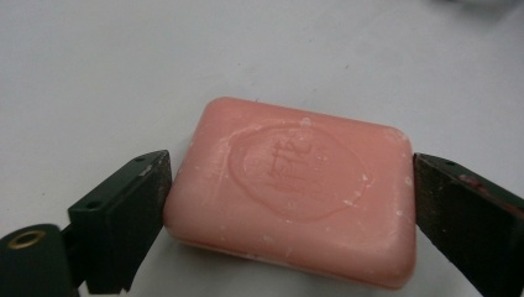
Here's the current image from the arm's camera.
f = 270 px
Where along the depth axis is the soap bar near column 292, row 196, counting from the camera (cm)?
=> approx. 7.5 centimetres
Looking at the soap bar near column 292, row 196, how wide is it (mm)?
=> approx. 47 millimetres
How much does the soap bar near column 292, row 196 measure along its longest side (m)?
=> approx. 0.069 metres
